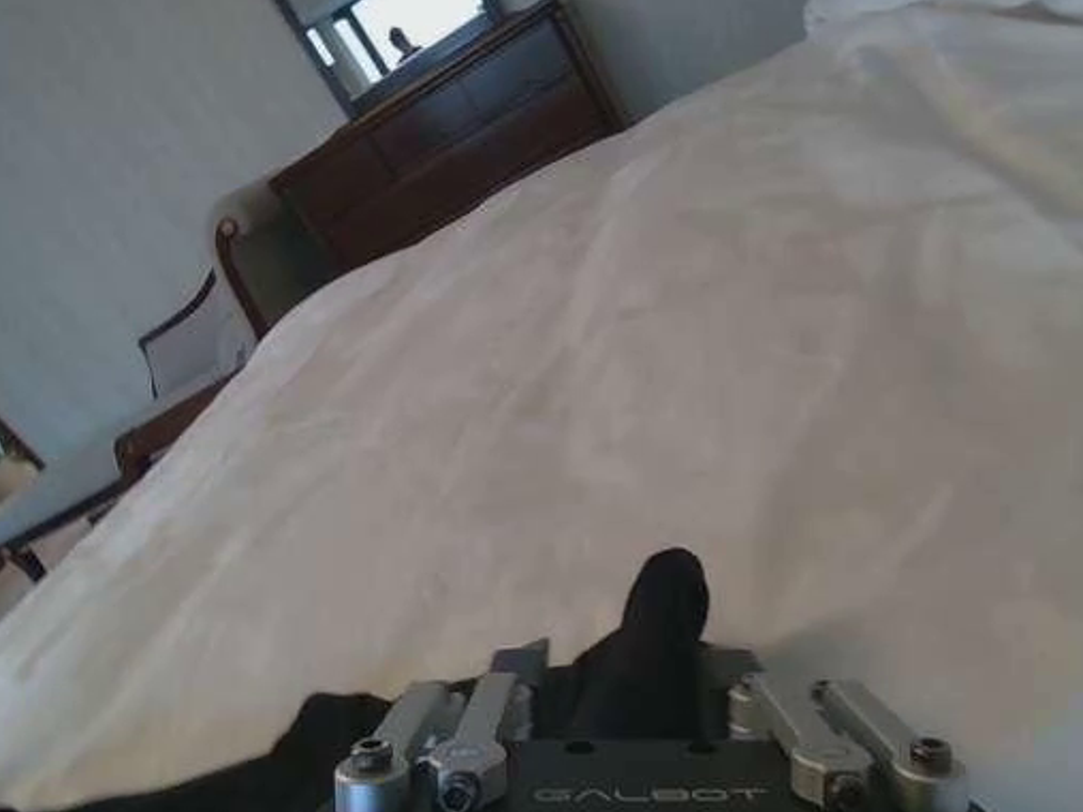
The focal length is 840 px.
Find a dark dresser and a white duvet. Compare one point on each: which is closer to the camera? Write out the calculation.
Dark dresser: at (515, 101), depth ≈ 271.4 cm
White duvet: at (896, 330), depth ≈ 36.9 cm
Depths: 36.9 < 271.4
Closer to the camera: white duvet
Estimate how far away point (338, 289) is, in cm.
136.7
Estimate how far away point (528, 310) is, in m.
0.676
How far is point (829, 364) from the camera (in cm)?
37.4
